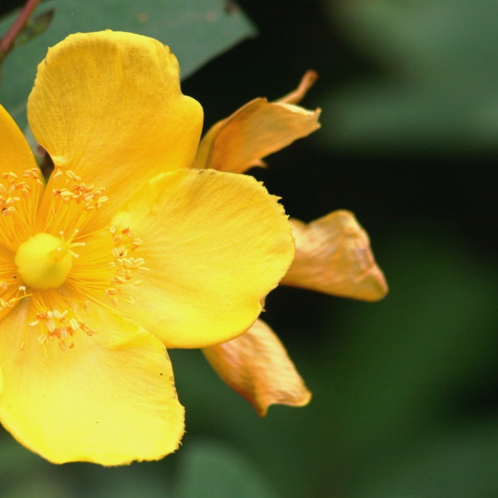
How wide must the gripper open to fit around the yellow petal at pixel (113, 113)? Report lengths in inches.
0.8
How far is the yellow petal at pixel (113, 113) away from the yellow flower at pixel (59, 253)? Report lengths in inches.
0.8
